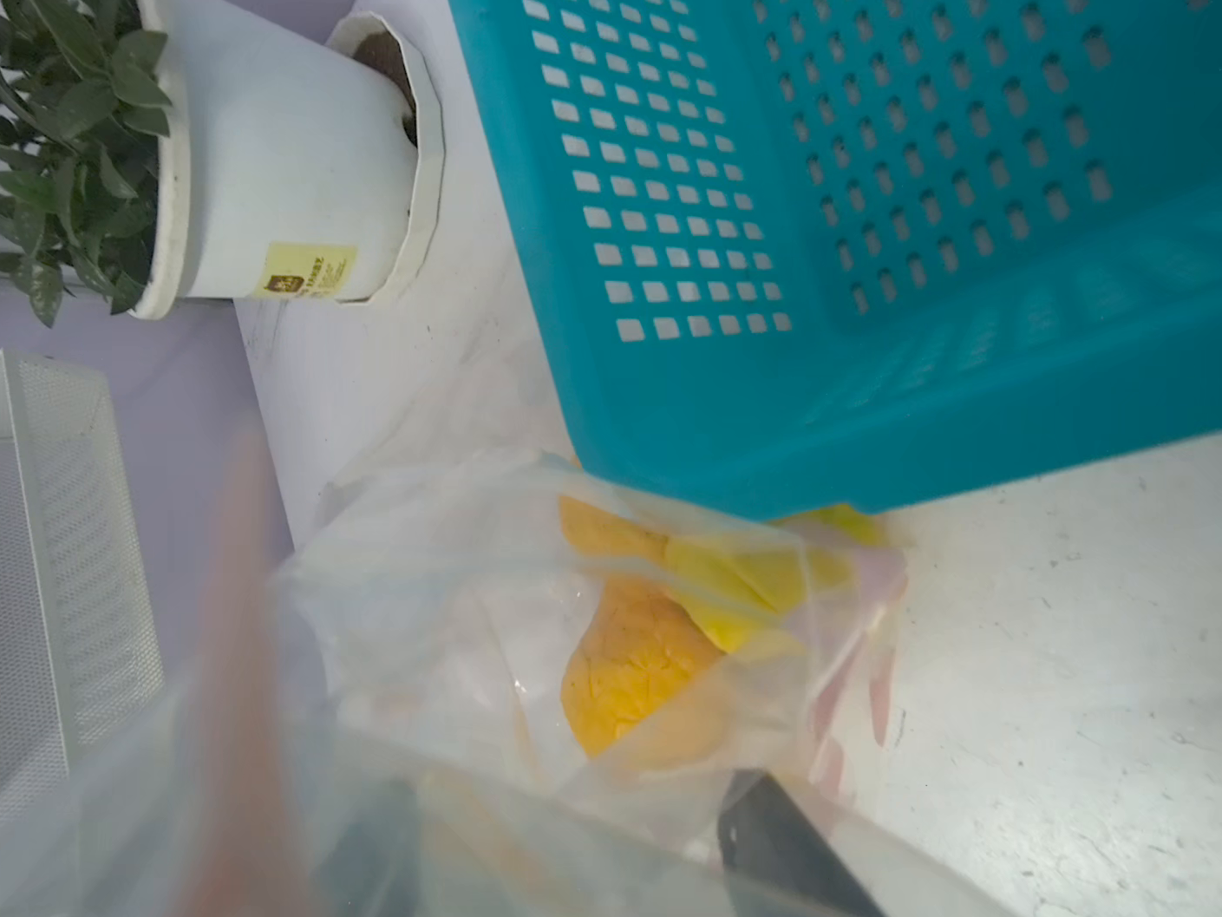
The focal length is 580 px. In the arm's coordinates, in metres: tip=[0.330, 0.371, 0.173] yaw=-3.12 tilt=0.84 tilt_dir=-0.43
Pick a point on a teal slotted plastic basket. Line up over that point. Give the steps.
Teal slotted plastic basket: pixel (944, 227)
Spot straight below the gripper: (889, 586)
Error right in the picture ≈ 0.008 m
Error up in the picture ≈ 0.109 m
Picture right, in the arm's axes = (cos(yaw), sin(yaw)) = (cos(-3.12), sin(-3.12)) = (-1.000, -0.022)
Picture up, in the arm's axes = (-sin(yaw), cos(yaw)) = (0.022, -1.000)
Move = error right × picture right + error up × picture up = 0.008 × (-1.000, -0.022) + 0.109 × (0.022, -1.000) = (-0.006, -0.109) m
Target = tip + move = (0.330, 0.371) + (-0.006, -0.109) = (0.324, 0.262) m
Distance to move = √((-0.006)² + (-0.109)²) = 0.109 m
Lined up to begin with (within 0.02 m)? 0.109 ≥ 0.02, so no
